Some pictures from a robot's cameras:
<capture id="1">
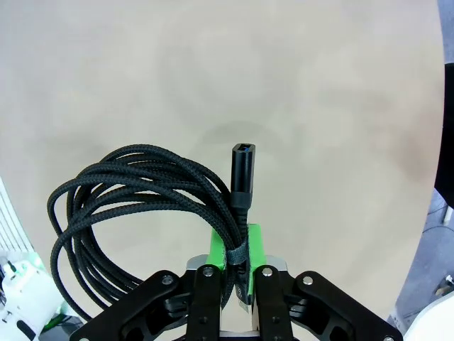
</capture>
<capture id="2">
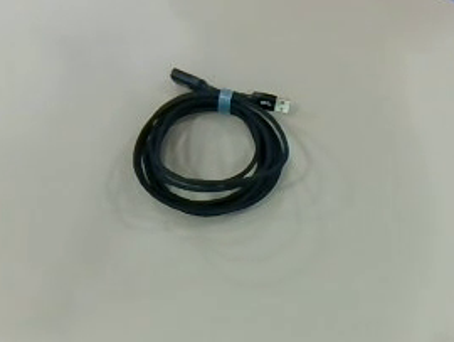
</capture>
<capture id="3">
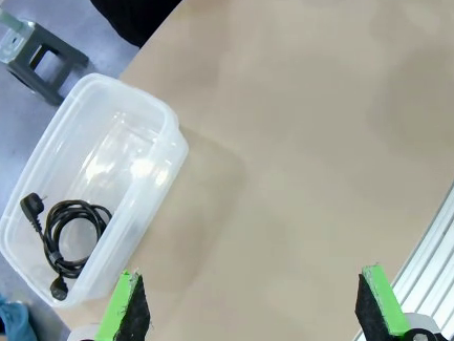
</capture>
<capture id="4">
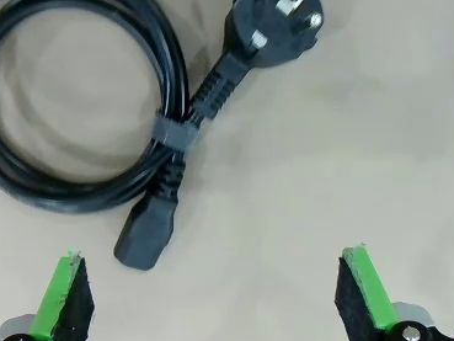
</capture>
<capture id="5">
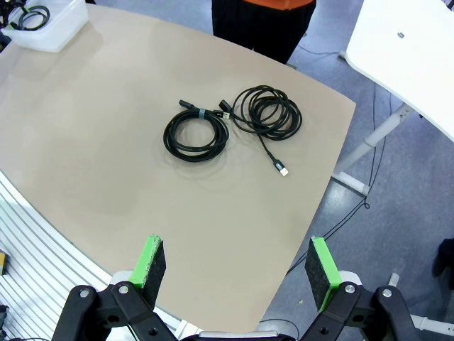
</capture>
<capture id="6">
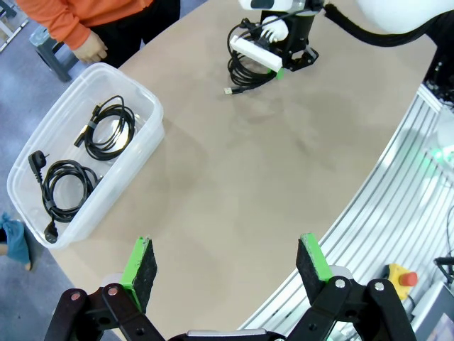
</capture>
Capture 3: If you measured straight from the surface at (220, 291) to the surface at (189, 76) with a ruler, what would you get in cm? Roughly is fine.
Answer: 37
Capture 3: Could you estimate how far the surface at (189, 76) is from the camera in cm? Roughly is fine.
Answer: 66
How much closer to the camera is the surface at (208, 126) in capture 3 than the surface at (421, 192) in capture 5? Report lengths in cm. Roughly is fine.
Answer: 81
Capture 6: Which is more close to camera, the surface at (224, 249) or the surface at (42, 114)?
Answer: surface at (224, 249)
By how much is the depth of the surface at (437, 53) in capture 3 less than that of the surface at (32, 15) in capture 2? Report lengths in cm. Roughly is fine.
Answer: 8
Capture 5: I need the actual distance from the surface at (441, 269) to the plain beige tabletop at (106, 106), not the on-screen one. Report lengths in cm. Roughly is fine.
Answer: 209
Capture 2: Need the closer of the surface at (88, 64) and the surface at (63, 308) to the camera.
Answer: surface at (63, 308)
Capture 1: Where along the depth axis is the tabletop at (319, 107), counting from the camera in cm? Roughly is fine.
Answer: 24
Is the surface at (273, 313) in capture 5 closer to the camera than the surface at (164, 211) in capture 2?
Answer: no
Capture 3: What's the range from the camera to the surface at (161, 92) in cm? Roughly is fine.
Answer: 67
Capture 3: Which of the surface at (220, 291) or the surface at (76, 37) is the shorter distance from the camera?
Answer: surface at (220, 291)
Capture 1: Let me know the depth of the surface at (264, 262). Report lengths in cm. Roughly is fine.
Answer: 11
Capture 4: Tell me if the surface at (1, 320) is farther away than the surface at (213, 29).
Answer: yes
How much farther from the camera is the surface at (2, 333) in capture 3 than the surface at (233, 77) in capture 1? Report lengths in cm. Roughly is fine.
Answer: 130
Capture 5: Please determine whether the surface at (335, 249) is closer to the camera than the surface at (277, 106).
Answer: no
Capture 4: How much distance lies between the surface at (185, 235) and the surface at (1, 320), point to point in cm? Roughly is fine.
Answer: 14
